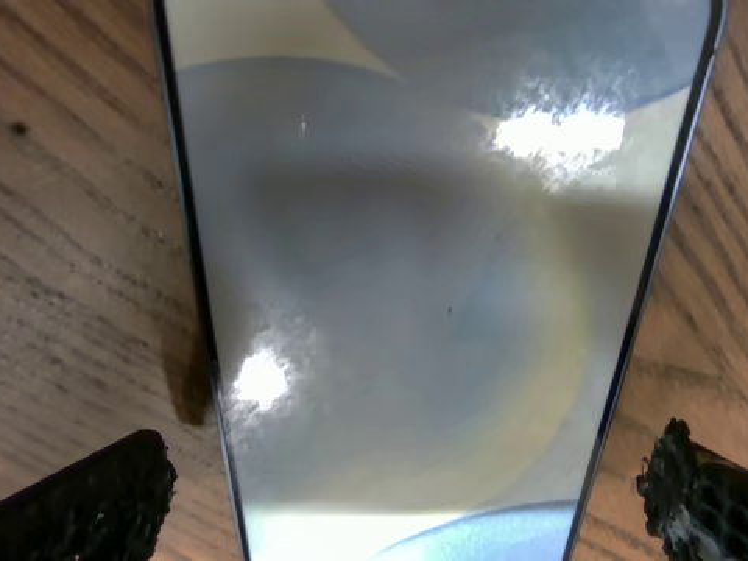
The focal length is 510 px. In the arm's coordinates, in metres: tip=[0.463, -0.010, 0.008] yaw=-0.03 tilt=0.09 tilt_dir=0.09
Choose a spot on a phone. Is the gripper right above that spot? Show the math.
Phone: at (432, 145)
Spot straight below the gripper: (408, 426)
Offset right in the image ≈ 0.003 m
Offset up in the image ≈ 0.056 m
Image right, in the arm's axes = (cos(yaw), sin(yaw)) = (cos(-0.03), sin(-0.03)) = (1.000, -0.030)
Image up, in the arm's axes = (-sin(yaw), cos(yaw)) = (0.030, 1.000)
Move = offset right × image right + offset up × image up = 0.003 × (1.000, -0.030) + 0.056 × (0.030, 1.000) = (0.005, 0.056) m
New position = tip + move = (0.463, -0.010) + (0.005, 0.056) = (0.468, 0.046) m
Distance to move = √(0.005² + 0.056²) = 0.056 m
Lined up (within 0.02 m)? 0.056 ≥ 0.02, so no
